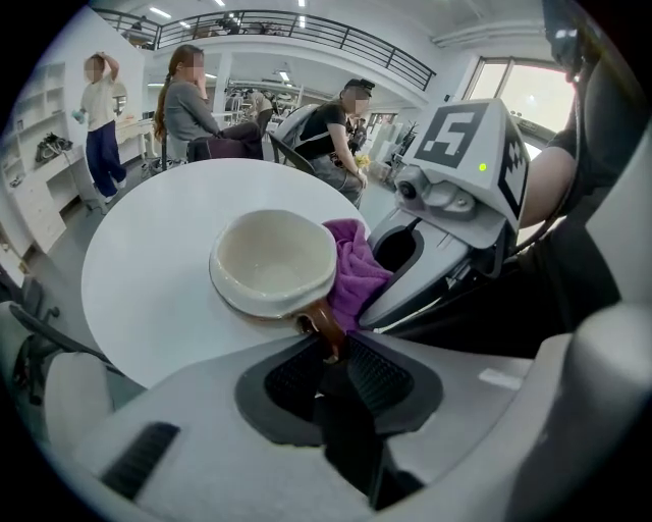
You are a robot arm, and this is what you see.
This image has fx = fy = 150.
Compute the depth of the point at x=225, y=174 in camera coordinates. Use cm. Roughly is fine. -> 26 centimetres.
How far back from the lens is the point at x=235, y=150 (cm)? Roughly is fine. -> 87 centimetres.
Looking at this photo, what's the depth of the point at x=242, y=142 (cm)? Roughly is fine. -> 89 centimetres.
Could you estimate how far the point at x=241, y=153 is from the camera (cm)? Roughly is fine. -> 93 centimetres.
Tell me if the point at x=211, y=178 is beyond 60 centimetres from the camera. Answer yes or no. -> No.
